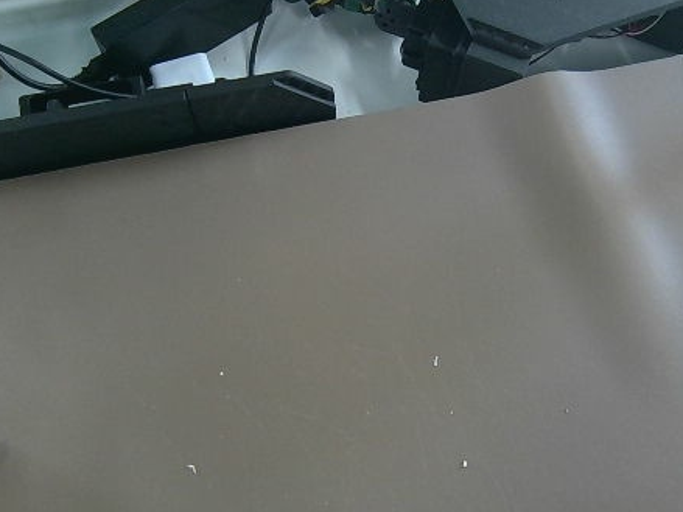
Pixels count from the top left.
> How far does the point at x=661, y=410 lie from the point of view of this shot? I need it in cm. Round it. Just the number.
49
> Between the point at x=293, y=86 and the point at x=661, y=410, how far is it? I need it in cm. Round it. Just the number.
35
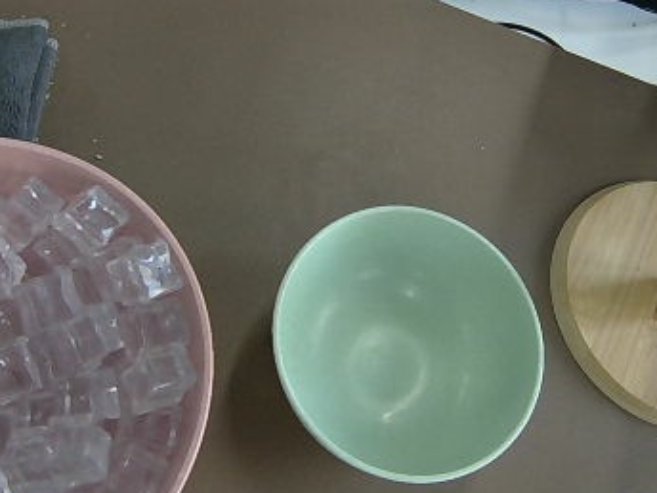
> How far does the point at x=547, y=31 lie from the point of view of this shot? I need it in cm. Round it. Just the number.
71
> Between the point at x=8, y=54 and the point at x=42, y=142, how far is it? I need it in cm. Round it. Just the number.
5
